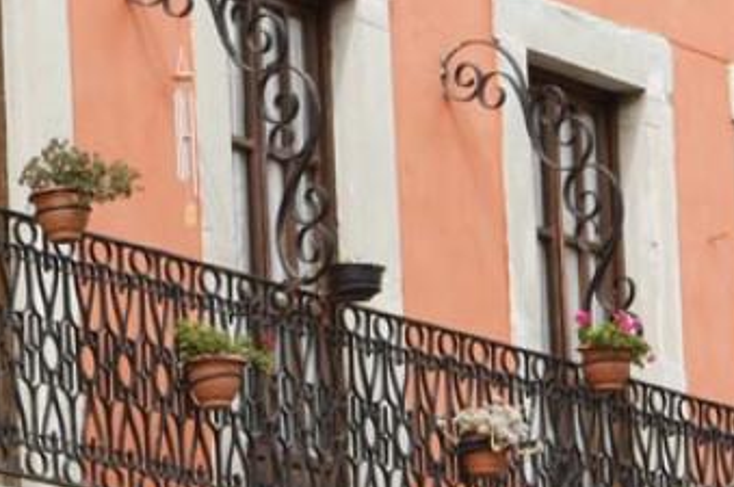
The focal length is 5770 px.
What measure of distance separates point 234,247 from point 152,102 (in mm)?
693

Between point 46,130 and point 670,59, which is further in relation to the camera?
point 670,59

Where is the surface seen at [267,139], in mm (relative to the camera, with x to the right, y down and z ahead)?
(-391, -408, 22623)

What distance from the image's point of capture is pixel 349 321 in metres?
21.9

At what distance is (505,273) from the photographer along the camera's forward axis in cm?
2371

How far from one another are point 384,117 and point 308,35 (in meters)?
0.45

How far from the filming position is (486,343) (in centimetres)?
2256

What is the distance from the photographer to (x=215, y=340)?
68.1 ft

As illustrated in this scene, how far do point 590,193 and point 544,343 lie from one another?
841 millimetres

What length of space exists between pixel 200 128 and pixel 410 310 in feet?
4.68

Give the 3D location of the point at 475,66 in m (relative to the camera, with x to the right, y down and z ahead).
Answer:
(0.45, -0.73, 23.75)

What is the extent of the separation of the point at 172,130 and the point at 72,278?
1.58 m

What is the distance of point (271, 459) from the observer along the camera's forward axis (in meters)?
21.1

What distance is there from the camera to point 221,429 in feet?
68.8

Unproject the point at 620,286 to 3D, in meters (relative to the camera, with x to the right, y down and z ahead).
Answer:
(1.07, 0.18, 24.41)

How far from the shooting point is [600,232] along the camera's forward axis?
2453cm

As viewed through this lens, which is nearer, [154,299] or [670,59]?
[154,299]

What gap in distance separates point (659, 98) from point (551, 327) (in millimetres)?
1298

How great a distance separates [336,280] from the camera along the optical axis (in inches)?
864

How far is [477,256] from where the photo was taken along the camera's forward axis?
23564 mm
